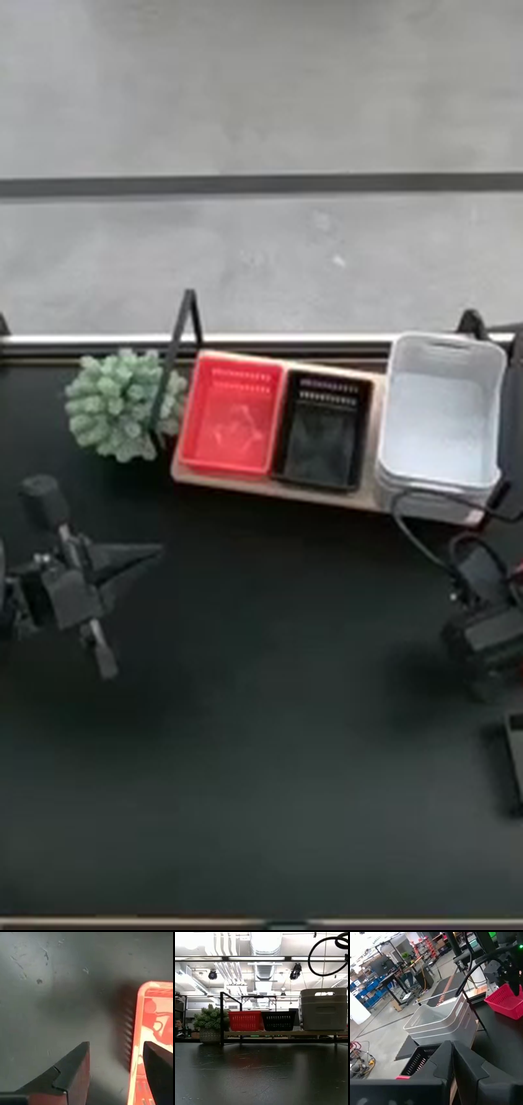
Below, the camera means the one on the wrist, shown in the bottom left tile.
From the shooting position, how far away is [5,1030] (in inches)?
8.08

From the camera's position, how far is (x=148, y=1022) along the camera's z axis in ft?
0.633

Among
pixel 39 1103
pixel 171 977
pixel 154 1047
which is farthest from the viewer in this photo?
pixel 171 977

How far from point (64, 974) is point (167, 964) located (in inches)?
3.93

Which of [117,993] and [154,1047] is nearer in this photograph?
[154,1047]

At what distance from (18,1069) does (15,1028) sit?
4.4cm

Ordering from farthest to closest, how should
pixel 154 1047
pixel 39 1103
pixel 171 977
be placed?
1. pixel 171 977
2. pixel 154 1047
3. pixel 39 1103

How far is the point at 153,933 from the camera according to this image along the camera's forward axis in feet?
0.578

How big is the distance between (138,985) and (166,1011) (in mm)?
38

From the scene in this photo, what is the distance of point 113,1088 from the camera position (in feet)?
0.691

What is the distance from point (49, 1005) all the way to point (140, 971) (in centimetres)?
9.5

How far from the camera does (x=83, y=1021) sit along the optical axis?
0.198 metres

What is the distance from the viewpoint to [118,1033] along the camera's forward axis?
19.8cm

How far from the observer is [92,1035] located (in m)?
0.200

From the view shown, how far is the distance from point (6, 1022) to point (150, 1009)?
146mm

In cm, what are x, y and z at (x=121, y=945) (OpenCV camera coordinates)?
(3.4, -6.9, 18.1)

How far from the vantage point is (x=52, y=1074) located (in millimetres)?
70

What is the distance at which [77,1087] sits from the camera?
0.240ft

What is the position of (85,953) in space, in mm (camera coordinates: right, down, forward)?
(0, -62, 184)

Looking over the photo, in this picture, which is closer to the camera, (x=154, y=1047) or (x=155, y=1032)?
(x=154, y=1047)

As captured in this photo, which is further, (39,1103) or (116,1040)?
(116,1040)

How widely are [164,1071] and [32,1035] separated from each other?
155 mm

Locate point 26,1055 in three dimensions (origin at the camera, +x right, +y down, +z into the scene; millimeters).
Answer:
(-62, 39, 209)
